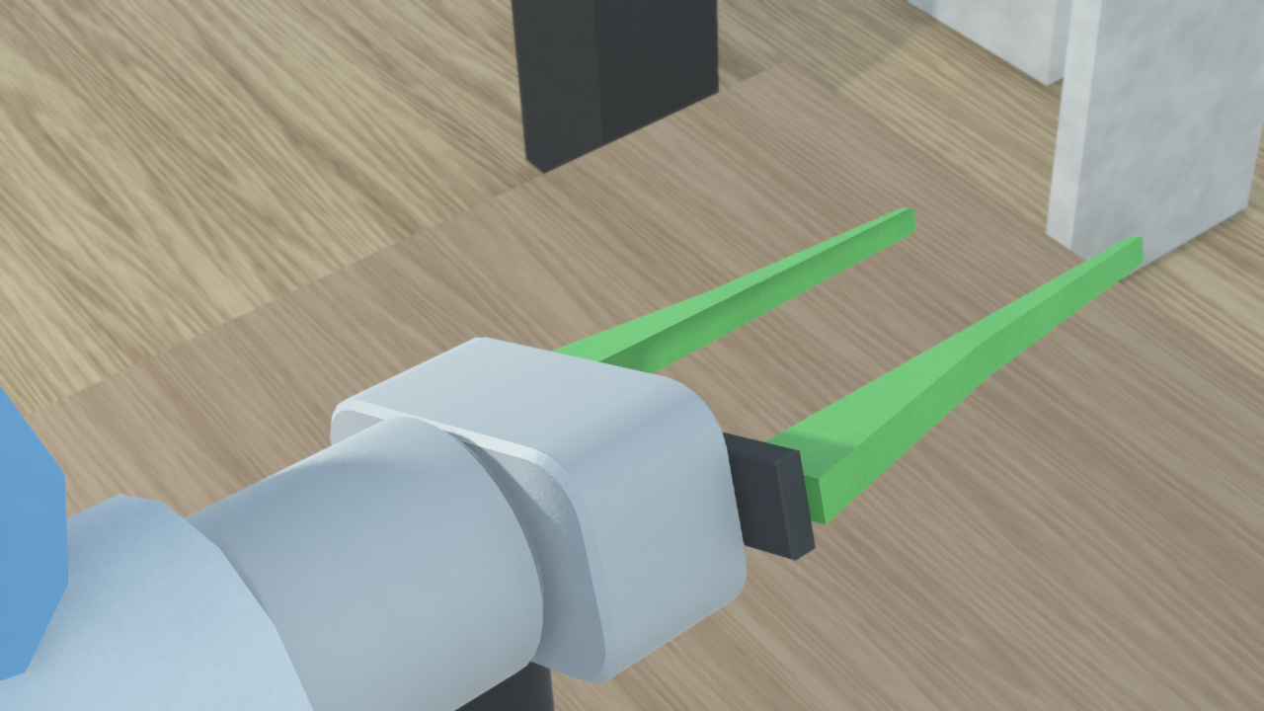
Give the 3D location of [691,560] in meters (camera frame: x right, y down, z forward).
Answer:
(0.010, 0.034, 0.342)

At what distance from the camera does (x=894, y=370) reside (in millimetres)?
380

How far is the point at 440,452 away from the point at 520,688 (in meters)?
0.215

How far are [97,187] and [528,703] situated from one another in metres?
1.825

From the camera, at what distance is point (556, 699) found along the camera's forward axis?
68.4 cm

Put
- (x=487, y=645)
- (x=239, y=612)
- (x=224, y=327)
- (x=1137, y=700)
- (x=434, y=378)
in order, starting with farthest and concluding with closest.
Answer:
1. (x=224, y=327)
2. (x=1137, y=700)
3. (x=434, y=378)
4. (x=487, y=645)
5. (x=239, y=612)

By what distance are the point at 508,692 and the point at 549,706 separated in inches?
1.18

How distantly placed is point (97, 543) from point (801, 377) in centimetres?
51.6

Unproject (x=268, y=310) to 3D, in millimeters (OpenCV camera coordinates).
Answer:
(-148, -18, 840)

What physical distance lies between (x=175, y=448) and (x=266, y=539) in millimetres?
481

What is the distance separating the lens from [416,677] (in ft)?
1.054

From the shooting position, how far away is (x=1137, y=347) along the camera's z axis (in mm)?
801

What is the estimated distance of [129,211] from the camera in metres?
2.224

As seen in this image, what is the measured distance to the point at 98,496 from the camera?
0.764 meters

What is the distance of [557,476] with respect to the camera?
12.85 inches

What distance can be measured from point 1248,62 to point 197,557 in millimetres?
1845

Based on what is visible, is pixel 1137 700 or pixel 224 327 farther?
pixel 224 327

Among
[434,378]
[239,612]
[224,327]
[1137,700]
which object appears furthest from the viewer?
[224,327]

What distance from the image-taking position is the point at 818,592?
714 millimetres

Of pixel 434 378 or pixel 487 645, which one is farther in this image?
pixel 434 378

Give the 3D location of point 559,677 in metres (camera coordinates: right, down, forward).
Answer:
(-0.024, 0.108, 0.691)

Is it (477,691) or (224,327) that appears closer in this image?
(477,691)

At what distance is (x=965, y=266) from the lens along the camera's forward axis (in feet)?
2.764
